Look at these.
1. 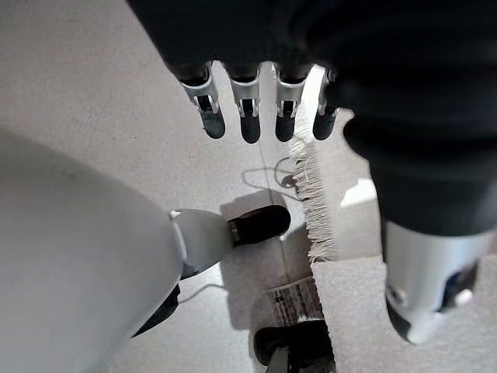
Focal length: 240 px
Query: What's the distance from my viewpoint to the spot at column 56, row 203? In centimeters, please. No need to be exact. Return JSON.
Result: {"answer_cm": 12}
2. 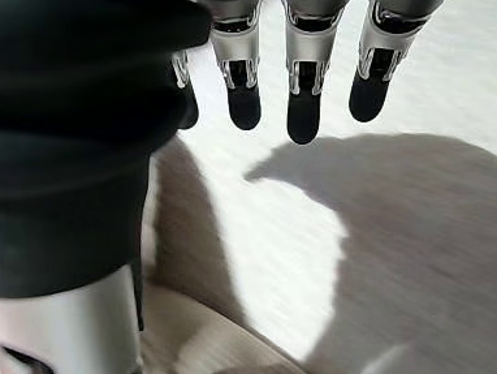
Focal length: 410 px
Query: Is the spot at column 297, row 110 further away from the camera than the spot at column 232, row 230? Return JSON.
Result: {"answer": false}
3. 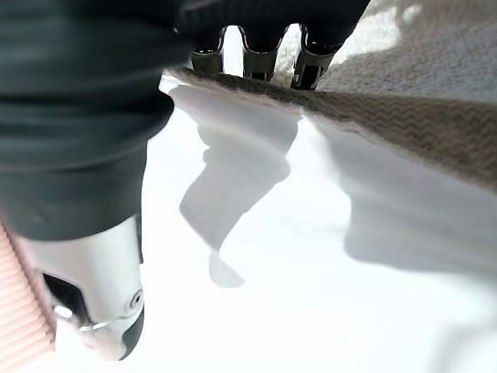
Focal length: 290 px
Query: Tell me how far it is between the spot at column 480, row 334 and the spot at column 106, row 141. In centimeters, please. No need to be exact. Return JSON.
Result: {"answer_cm": 18}
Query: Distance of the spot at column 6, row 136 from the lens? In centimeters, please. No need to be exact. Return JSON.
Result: {"answer_cm": 5}
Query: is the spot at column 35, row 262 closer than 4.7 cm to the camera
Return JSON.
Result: {"answer": false}
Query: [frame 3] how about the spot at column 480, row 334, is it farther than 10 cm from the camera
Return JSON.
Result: {"answer": true}
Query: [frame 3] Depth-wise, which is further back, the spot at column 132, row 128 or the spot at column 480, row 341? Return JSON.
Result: {"answer": "spot at column 480, row 341"}
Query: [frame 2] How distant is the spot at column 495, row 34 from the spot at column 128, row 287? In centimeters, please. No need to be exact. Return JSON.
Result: {"answer_cm": 25}
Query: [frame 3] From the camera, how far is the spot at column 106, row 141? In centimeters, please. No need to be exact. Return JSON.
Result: {"answer_cm": 5}
